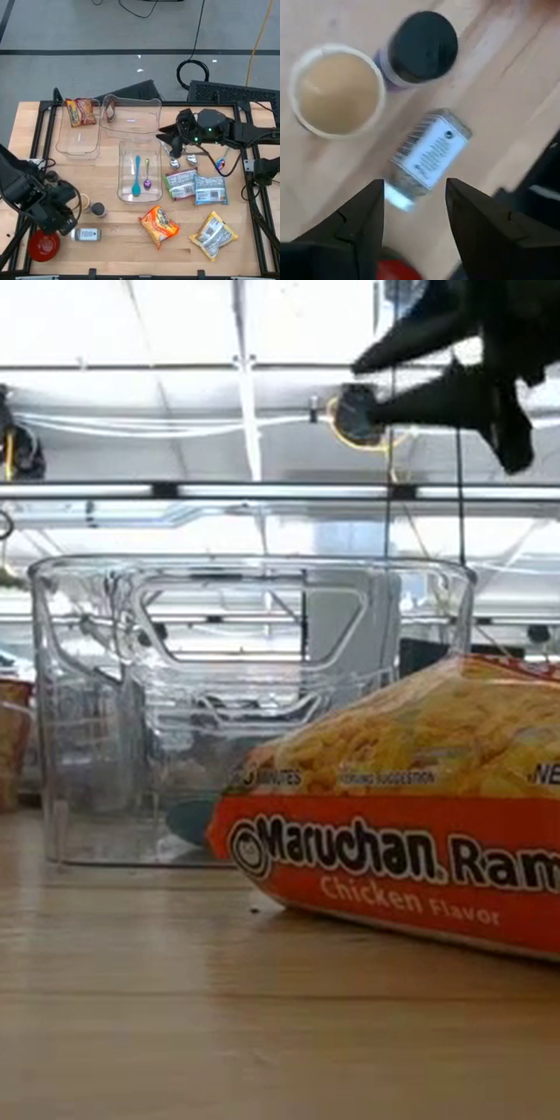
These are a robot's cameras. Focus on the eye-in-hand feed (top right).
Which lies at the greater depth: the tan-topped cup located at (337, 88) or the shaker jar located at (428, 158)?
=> shaker jar
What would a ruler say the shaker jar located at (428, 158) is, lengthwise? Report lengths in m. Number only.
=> 0.107
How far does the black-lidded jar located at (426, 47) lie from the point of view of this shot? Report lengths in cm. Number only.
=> 16.2
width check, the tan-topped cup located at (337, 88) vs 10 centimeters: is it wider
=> no
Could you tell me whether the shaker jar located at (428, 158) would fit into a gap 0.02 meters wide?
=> no
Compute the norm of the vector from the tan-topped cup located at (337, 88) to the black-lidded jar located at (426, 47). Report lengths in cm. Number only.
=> 6.3
